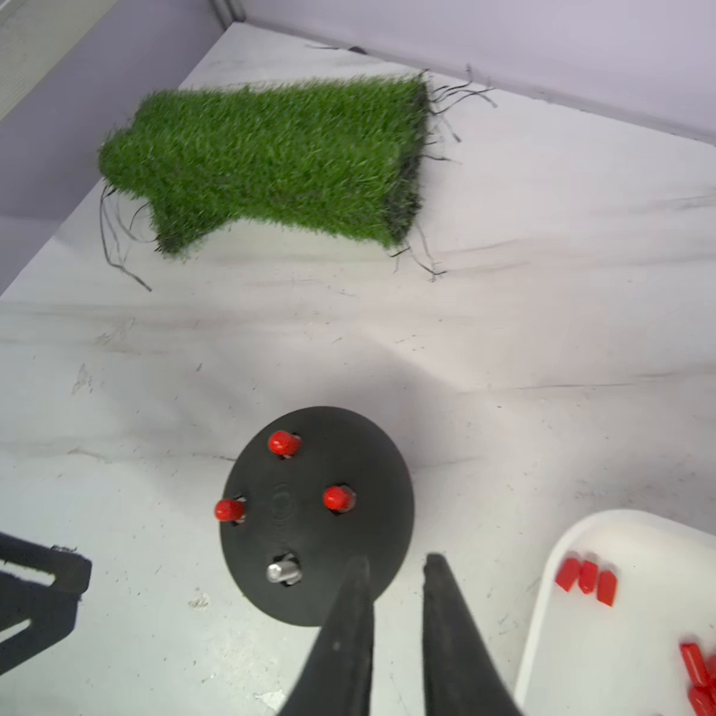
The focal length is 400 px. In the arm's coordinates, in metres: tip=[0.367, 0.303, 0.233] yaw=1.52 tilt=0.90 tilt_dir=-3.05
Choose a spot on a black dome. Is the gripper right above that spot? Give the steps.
Black dome: pixel (353, 471)
Spot straight below the gripper: (443, 555)
Error right in the image ≈ -0.040 m
Error up in the image ≈ 0.040 m
Image right, in the arm's axes = (cos(yaw), sin(yaw)) = (cos(1.52), sin(1.52)) = (0.051, 0.999)
Image up, in the arm's axes = (-sin(yaw), cos(yaw)) = (-0.999, 0.051)
Move = error right × image right + error up × image up = -0.040 × (0.051, 0.999) + 0.040 × (-0.999, 0.051) = (-0.042, -0.038) m
Goal = tip + move = (0.367, 0.303) + (-0.042, -0.038) = (0.325, 0.265) m
Length of the move = √((-0.042)² + (-0.038)²) = 0.057 m
Lined up (within 0.02 m)? 0.057 ≥ 0.02, so no
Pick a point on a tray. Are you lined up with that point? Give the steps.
Tray: pixel (631, 518)
Spot straight below the gripper: (443, 555)
Error right in the image ≈ 0.107 m
Error up in the image ≈ 0.020 m
Image right, in the arm's axes = (cos(yaw), sin(yaw)) = (cos(1.52), sin(1.52)) = (0.051, 0.999)
Image up, in the arm's axes = (-sin(yaw), cos(yaw)) = (-0.999, 0.051)
Move = error right × image right + error up × image up = 0.107 × (0.051, 0.999) + 0.020 × (-0.999, 0.051) = (-0.015, 0.108) m
Goal = tip + move = (0.367, 0.303) + (-0.015, 0.108) = (0.352, 0.411) m
Length of the move = √((-0.015)² + 0.108²) = 0.109 m
Lined up (within 0.02 m)? 0.109 ≥ 0.02, so no
